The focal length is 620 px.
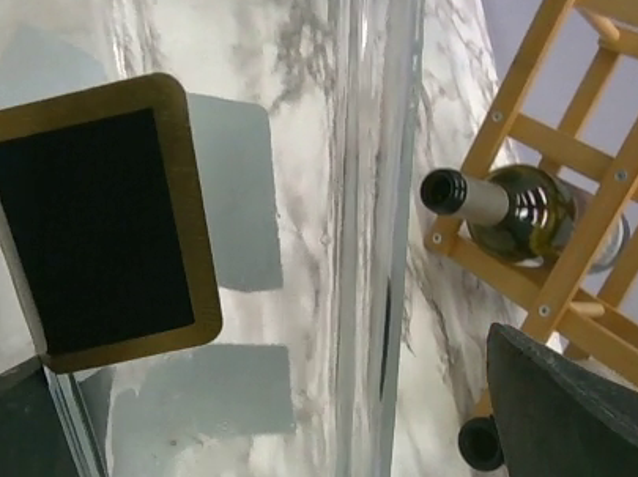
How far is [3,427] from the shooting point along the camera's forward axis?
0.10 meters

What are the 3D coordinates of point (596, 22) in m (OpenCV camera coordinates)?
(0.222, -0.173, 0.495)

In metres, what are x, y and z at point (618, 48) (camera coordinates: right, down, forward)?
(0.256, -0.163, 0.527)

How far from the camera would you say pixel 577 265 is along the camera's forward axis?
42.2cm

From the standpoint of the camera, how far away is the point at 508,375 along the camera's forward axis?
13.0 centimetres

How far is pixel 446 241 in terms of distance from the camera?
494 millimetres

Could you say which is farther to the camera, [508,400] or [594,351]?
[594,351]

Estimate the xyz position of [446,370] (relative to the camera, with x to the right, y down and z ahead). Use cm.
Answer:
(9.9, 10.3, 47.6)

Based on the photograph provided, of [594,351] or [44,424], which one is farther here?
[594,351]

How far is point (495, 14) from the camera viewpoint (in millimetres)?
792

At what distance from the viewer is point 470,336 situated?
1.707 feet

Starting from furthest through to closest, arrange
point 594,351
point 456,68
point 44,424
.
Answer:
1. point 456,68
2. point 594,351
3. point 44,424

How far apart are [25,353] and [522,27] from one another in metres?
0.70

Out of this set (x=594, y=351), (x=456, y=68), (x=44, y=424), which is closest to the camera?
(x=44, y=424)

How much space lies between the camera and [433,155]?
567mm

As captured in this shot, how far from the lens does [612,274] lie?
0.52 metres

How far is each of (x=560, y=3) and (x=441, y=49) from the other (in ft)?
0.70

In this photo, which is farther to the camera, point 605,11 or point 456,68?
point 456,68

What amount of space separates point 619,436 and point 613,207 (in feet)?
1.21

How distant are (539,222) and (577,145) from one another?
0.06 meters

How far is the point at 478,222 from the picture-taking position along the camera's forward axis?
1.359 ft

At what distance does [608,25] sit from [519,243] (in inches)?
8.41

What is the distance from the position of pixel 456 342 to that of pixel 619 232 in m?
0.17
